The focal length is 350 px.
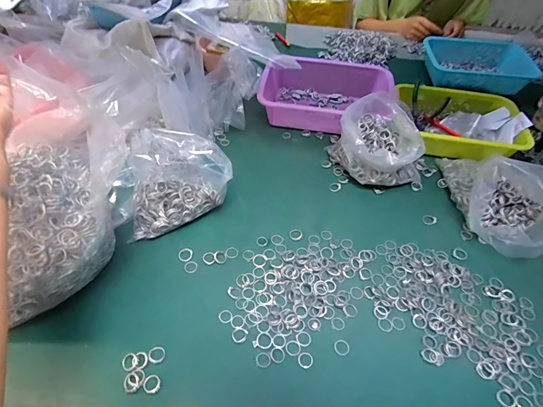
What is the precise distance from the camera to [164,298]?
51.8 centimetres

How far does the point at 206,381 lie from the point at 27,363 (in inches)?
8.68

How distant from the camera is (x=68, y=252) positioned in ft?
1.35

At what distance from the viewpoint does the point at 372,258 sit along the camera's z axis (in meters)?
0.59

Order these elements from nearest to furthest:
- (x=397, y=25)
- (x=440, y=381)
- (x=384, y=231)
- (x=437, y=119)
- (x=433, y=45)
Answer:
(x=440, y=381), (x=384, y=231), (x=437, y=119), (x=433, y=45), (x=397, y=25)

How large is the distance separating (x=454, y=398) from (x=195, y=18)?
0.94 meters

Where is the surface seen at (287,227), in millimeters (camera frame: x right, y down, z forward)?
(27, 43, 627)

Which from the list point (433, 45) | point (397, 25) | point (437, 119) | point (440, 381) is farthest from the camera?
point (397, 25)

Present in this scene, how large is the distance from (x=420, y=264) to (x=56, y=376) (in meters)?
0.55

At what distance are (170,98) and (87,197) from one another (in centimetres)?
26.9

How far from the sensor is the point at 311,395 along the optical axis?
1.476 ft

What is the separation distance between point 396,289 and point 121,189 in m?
0.51

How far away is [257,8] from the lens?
1.87 metres

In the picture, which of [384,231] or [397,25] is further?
[397,25]

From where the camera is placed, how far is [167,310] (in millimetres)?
508

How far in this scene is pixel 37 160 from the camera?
43.4cm

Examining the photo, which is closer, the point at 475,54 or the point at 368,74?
the point at 368,74

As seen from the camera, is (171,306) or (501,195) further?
(501,195)

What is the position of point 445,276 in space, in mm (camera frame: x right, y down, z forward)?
(278, 116, 576)

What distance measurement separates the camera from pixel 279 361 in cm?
47.2

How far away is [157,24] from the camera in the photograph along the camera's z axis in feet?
2.74

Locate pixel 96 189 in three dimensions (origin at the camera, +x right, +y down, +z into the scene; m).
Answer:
(-0.245, -0.019, 0.480)

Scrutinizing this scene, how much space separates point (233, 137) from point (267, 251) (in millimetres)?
312
